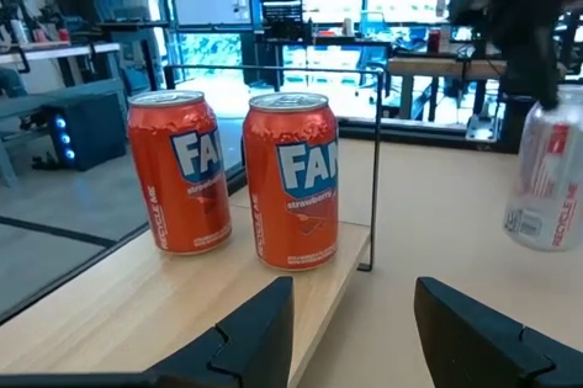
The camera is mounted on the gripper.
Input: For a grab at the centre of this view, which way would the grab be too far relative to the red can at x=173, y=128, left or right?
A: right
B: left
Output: A
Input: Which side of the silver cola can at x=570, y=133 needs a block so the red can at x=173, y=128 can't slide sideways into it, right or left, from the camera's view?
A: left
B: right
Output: A
